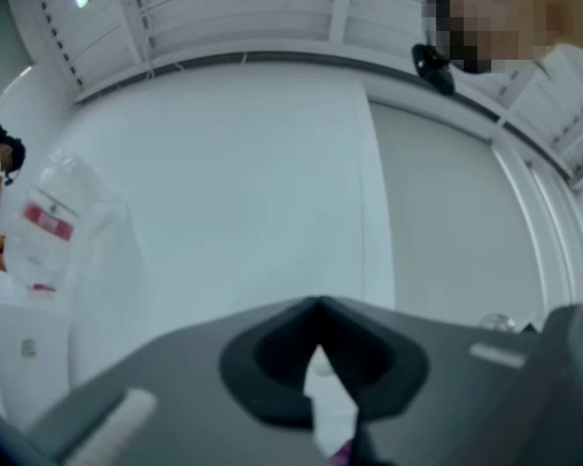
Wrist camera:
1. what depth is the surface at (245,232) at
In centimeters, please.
50.7 cm
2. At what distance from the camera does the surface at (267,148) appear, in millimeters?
632 mm
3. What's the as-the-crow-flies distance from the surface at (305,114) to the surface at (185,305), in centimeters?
89.7 cm
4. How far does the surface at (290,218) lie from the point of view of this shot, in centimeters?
51.8 cm
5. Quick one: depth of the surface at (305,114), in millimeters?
718 mm
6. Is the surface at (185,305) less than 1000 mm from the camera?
yes
